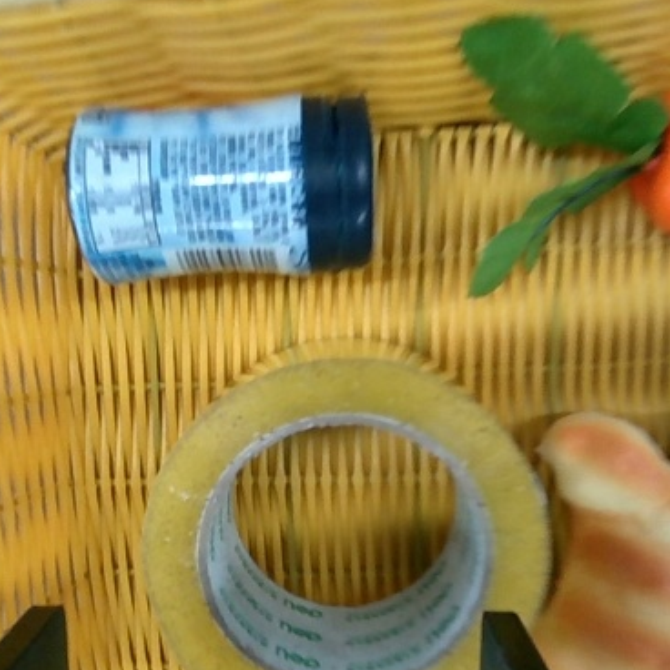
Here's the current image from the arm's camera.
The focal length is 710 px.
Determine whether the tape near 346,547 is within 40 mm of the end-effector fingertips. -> no
